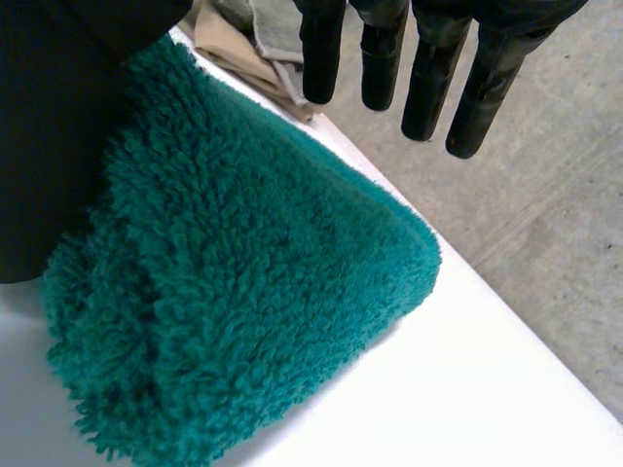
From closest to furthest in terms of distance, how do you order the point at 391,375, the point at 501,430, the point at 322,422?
the point at 322,422 → the point at 391,375 → the point at 501,430

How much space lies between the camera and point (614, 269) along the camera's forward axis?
0.51 m

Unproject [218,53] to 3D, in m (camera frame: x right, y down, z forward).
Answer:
(-0.098, -0.195, 0.420)

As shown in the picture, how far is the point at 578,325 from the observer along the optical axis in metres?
0.53

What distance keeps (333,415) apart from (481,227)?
55.4cm

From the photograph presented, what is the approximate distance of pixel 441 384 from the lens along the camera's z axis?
8.29 inches

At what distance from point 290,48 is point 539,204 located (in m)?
0.42

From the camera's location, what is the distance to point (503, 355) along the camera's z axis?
337mm

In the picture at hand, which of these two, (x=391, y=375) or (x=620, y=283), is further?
(x=620, y=283)

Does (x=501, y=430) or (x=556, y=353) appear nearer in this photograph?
(x=501, y=430)

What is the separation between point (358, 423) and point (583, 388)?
50.3 cm

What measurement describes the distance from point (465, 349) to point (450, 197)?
1.361 feet

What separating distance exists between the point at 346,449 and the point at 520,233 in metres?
0.55

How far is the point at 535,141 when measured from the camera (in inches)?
22.90

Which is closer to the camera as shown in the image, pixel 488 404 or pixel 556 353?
pixel 488 404

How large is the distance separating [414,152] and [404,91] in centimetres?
12.1

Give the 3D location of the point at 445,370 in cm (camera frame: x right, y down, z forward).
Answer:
(8.2, 8.4, 22.9)

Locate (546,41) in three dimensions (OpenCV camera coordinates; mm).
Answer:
(369, -293, 588)

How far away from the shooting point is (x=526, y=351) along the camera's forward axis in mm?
415

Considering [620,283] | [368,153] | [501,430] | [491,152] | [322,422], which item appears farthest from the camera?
[368,153]

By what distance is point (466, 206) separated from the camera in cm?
63.2

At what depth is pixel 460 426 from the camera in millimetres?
191

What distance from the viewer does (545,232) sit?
0.56 meters
